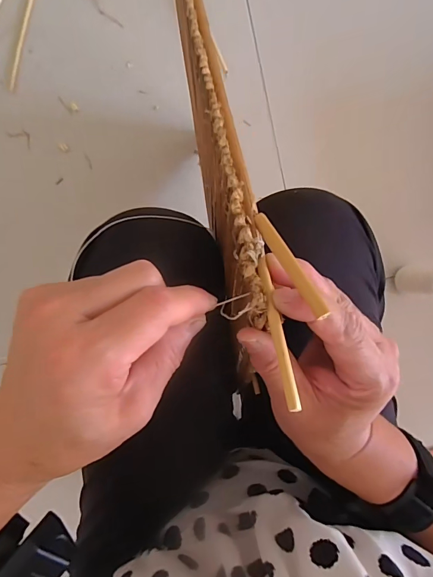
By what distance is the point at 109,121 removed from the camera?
654 mm

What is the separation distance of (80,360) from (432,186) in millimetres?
1040

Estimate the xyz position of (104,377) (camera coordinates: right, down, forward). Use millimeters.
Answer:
(-45, 36, 149)

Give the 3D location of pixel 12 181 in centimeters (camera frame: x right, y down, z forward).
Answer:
(-35.7, -18.7, 65.4)

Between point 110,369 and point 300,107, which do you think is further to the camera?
point 300,107

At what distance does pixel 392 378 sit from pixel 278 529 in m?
0.142

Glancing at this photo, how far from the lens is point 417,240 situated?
1022mm

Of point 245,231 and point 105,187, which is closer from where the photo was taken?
point 245,231

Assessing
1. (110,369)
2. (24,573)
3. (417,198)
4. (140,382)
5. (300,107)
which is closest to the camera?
(110,369)

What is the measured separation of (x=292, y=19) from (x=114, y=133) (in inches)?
16.82

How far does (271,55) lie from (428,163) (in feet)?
1.578

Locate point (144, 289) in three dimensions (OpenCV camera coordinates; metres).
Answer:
(-0.031, 0.001, 0.164)

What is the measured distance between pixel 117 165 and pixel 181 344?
21.85 inches

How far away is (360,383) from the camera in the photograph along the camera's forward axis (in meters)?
0.192

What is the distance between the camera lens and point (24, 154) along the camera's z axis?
0.651 metres

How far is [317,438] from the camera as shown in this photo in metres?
0.221

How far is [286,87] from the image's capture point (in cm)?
77.6

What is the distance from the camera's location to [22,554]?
0.202 meters

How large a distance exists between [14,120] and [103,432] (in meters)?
0.668

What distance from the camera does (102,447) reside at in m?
0.168

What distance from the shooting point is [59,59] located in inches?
25.63

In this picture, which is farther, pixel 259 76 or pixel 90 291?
pixel 259 76

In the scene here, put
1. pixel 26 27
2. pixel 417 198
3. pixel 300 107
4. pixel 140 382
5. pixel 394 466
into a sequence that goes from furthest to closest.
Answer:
pixel 417 198
pixel 300 107
pixel 26 27
pixel 394 466
pixel 140 382
